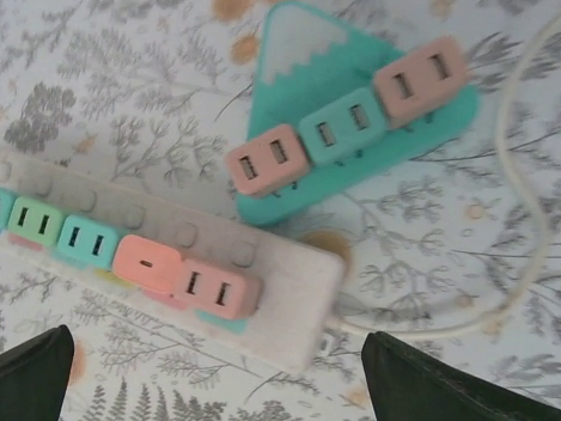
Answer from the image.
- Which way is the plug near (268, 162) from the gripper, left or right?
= right
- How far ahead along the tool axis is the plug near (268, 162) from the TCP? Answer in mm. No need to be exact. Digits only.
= 125
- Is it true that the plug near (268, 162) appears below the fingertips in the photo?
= no
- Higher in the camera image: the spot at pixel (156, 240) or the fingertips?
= the spot at pixel (156, 240)
